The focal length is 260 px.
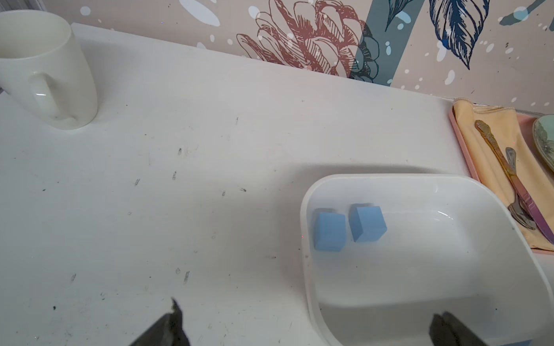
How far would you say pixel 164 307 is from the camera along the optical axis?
0.26 meters

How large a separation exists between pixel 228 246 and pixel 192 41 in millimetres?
373

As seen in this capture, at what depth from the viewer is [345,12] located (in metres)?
0.44

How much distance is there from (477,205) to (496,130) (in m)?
0.23

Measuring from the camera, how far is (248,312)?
0.26m

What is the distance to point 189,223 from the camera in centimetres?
30.7

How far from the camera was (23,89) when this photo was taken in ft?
0.96

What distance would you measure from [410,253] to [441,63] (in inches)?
14.64

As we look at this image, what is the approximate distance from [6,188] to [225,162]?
222mm

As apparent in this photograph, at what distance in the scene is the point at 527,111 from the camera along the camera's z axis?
0.53 m

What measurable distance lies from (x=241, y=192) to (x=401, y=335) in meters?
0.23

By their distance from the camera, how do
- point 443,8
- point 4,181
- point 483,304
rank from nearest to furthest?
1. point 483,304
2. point 4,181
3. point 443,8

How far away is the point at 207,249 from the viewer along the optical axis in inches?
11.51

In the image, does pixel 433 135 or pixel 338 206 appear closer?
pixel 338 206

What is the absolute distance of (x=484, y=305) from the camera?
281 mm

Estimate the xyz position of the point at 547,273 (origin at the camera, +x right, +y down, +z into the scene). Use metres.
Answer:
(0.355, 0.124, 0.311)

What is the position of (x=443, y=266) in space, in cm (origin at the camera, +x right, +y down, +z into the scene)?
(20.2, 10.7, 30.2)

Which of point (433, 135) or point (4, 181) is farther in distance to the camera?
point (433, 135)

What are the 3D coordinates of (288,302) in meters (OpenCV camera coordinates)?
(0.013, 0.124, 0.269)

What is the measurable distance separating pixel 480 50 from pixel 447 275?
0.41 metres

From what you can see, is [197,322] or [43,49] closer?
[197,322]

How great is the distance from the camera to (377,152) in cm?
39.6

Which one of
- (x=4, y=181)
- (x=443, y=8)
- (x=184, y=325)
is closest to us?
(x=184, y=325)
